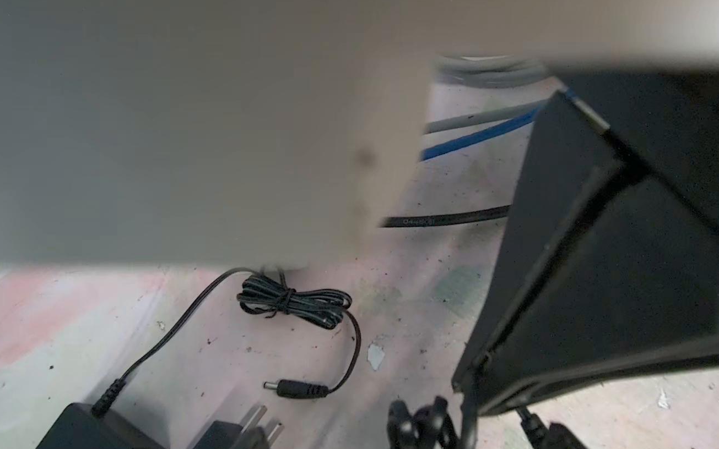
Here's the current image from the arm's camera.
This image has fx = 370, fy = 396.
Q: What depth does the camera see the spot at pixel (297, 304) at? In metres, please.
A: 0.213 meters
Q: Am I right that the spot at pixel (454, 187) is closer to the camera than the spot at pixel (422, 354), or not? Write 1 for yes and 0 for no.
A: 0
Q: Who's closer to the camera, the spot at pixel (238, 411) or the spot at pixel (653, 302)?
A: the spot at pixel (653, 302)
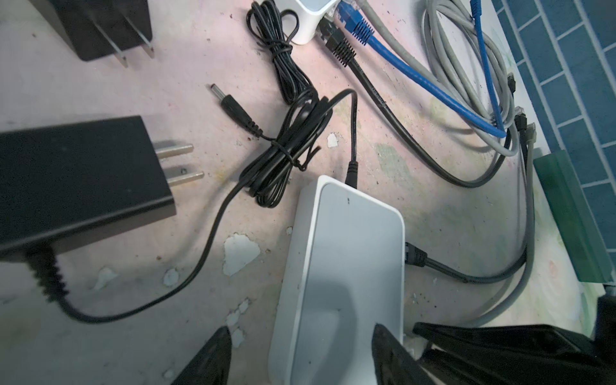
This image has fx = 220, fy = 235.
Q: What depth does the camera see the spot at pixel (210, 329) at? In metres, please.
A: 0.100 meters
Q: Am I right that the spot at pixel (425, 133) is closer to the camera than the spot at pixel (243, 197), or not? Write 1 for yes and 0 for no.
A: 0
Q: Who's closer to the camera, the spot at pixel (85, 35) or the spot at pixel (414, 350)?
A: the spot at pixel (85, 35)
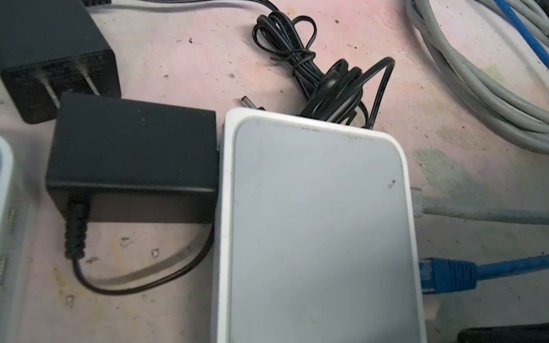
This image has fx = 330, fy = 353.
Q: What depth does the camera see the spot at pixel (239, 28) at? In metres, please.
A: 0.197 meters
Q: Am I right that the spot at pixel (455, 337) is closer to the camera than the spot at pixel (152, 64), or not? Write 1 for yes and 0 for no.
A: 1
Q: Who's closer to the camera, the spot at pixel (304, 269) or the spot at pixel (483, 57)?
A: the spot at pixel (304, 269)
